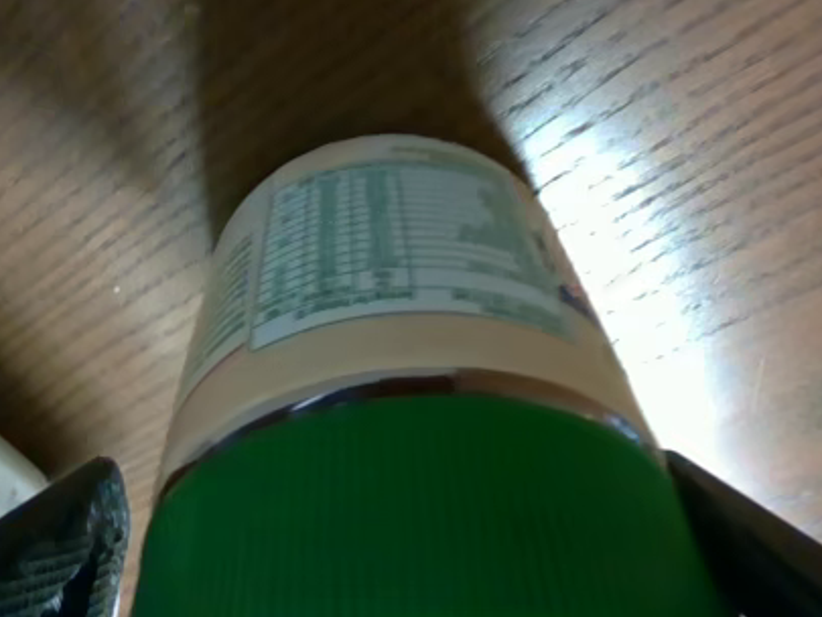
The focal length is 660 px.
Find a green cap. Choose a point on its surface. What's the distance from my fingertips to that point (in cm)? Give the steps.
Where the fingertips would meet: pixel (372, 515), depth ~ 9.5 cm
Green cap: pixel (423, 516), depth ~ 5.6 cm
Ahead = object depth - fingertip depth = 5.6 - 9.5 = -3.9 cm
Right of the fingertips ~ 0.4 cm
Down from the fingertips ~ -1.4 cm
Total distance = sqrt(ahead**2 + right**2 + down**2) = sqrt((-3.9)**2 + 0.4**2 + (-1.4)**2) = 4.2 cm
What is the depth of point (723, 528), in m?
0.077
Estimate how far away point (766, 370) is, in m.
0.155
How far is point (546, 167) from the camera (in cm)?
12.0
